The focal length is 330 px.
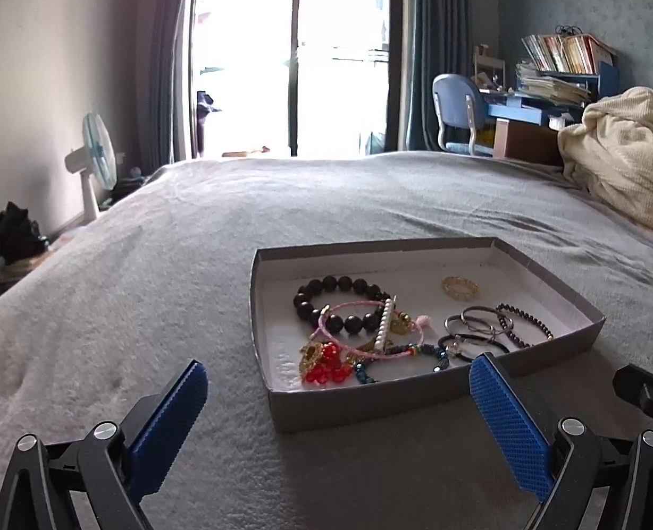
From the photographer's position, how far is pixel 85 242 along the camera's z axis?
406 millimetres

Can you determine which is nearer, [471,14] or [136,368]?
[136,368]

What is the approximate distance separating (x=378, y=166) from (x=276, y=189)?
386mm

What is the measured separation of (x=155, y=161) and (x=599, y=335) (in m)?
2.565

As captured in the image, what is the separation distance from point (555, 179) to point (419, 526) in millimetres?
1245

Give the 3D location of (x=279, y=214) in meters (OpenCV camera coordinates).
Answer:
(-0.076, -0.082, 0.522)

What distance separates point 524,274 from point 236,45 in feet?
9.468

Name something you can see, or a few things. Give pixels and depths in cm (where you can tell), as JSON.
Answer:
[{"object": "black bead bracelet", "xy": [335, 304]}, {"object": "grey bed", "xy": [181, 290], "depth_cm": 30.9}, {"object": "blue chair", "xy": [457, 115], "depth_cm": 133.1}]

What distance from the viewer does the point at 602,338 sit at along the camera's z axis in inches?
9.21

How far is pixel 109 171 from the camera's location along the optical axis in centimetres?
137.0

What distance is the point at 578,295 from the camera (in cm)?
25.2

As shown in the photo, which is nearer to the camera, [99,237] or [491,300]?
[491,300]

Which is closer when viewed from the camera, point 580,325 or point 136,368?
point 136,368

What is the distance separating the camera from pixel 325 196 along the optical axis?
625 mm

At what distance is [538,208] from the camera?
675 millimetres

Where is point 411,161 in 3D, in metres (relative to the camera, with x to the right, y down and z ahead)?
(0.266, -0.330, 0.977)

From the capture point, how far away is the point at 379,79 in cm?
232.9

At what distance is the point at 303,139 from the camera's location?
2.611 m
